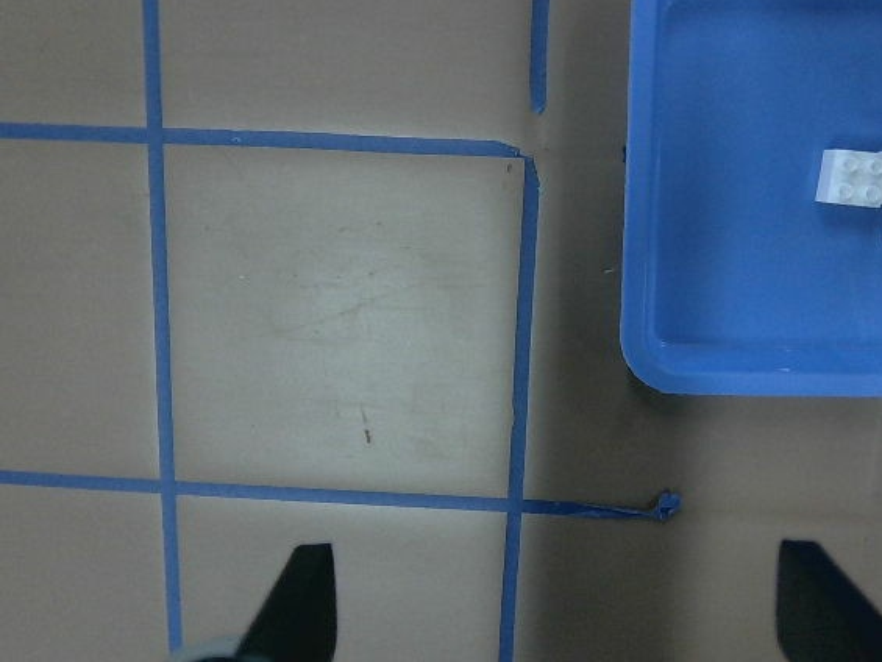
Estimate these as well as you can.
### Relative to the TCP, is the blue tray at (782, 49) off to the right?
Yes

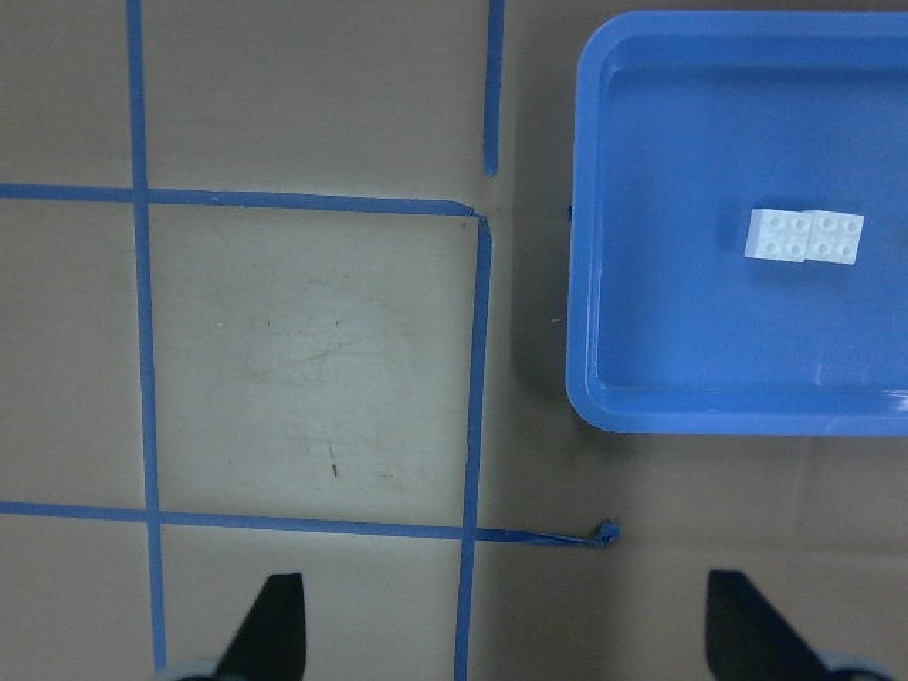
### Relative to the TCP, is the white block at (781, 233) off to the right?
Yes

